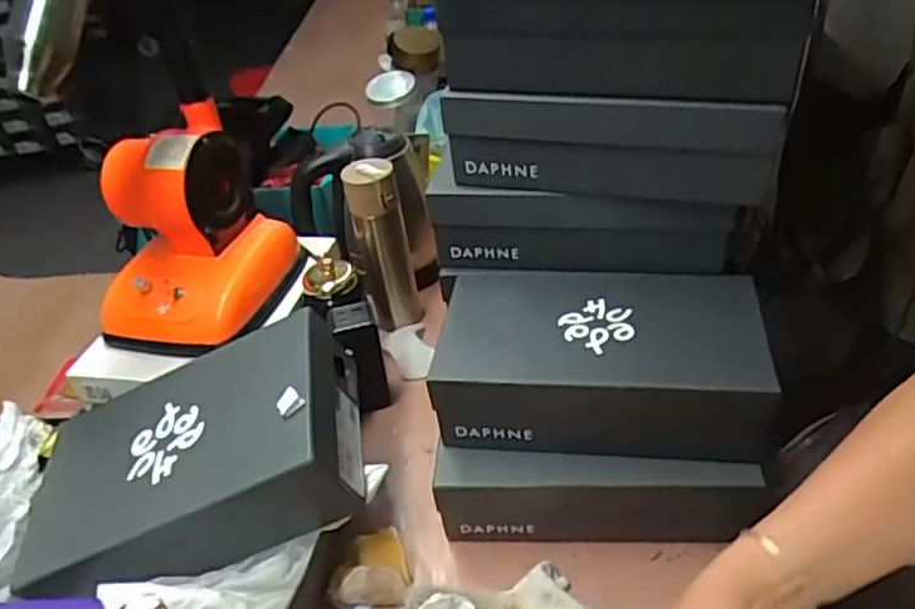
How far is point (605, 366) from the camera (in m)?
0.641
